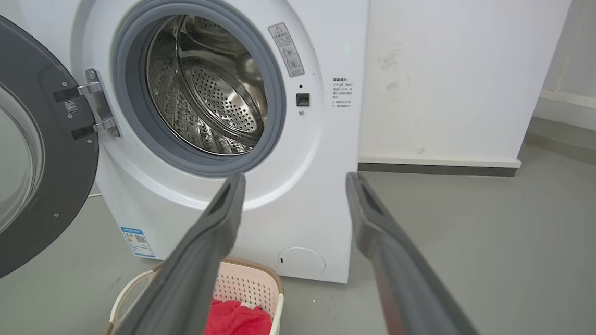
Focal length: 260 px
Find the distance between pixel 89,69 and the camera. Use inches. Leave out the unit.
18.8
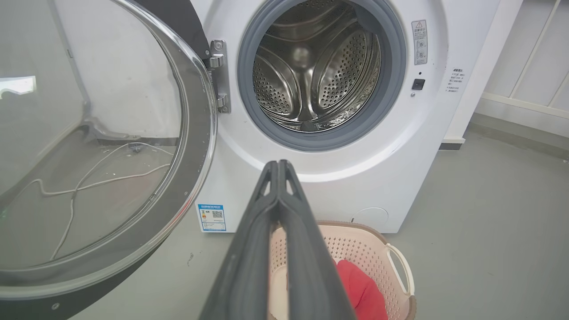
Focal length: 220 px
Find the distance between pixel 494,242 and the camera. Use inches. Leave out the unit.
27.4
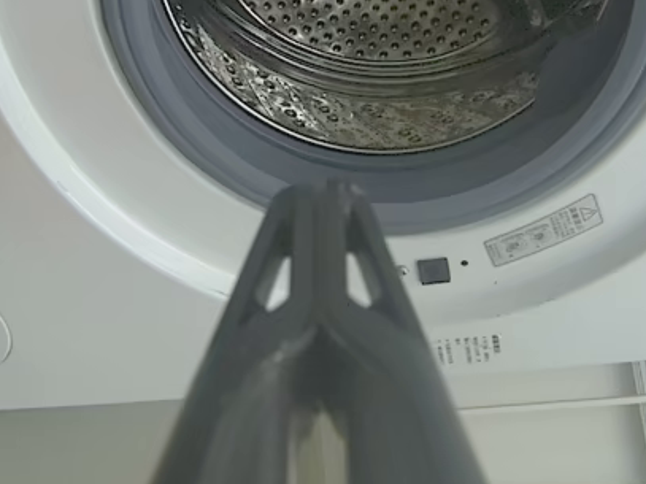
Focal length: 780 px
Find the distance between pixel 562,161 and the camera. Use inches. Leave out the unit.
20.0
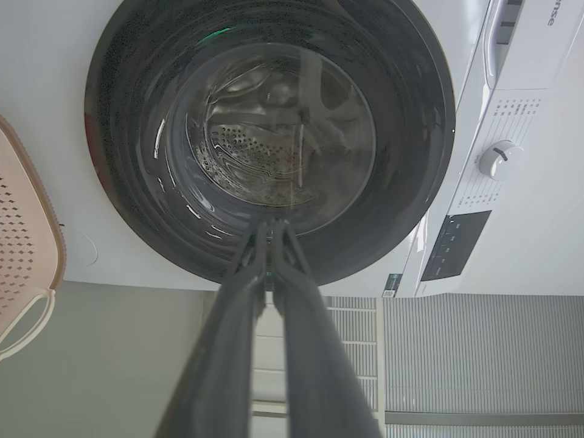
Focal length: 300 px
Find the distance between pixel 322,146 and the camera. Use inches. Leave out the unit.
18.6
